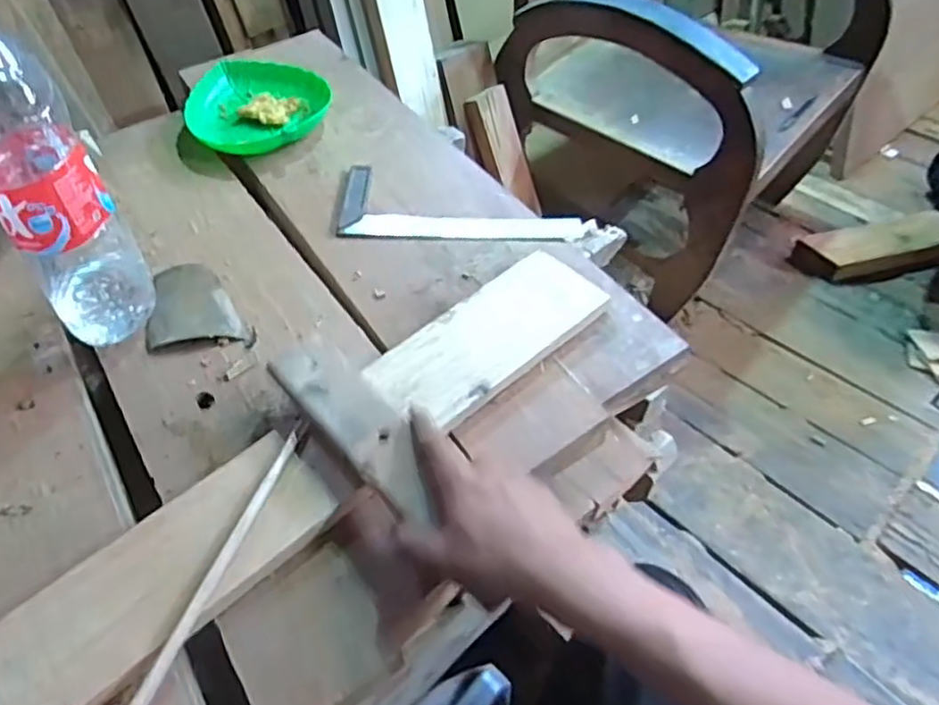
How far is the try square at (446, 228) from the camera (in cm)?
75.1
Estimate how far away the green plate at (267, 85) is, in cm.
88.2
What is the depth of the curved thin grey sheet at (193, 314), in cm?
66.4
